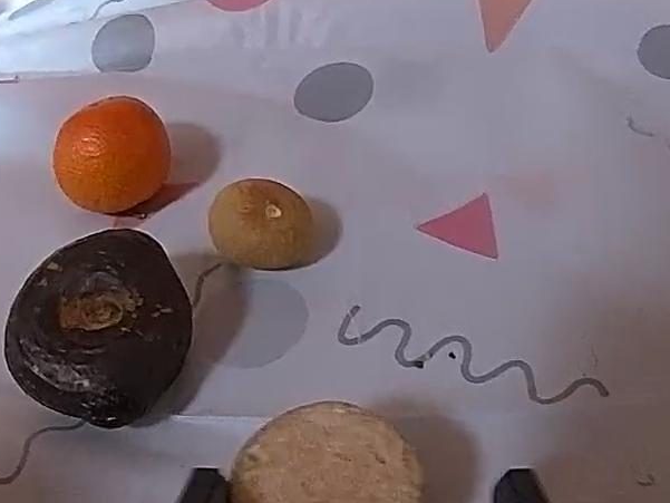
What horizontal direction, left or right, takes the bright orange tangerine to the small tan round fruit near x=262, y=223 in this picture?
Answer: right
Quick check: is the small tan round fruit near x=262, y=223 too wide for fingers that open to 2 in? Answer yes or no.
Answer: No
